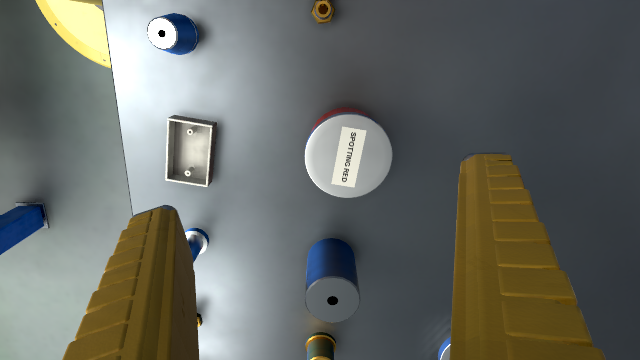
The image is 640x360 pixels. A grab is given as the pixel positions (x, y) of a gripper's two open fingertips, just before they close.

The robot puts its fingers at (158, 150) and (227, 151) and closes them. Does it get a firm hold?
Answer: Yes

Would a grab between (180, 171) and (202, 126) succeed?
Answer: No

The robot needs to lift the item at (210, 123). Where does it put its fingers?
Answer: [[158, 144], [226, 155]]

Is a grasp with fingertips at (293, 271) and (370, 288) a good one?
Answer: Yes

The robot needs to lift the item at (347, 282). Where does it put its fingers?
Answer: [[295, 280], [369, 278]]

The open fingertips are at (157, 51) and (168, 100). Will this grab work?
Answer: No

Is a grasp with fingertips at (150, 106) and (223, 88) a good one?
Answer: No

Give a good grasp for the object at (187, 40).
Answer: [[176, 1], [181, 65]]

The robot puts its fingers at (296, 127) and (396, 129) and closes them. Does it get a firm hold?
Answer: Yes

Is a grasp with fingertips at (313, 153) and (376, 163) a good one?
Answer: No

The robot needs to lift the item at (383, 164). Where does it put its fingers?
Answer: [[297, 158], [395, 135]]

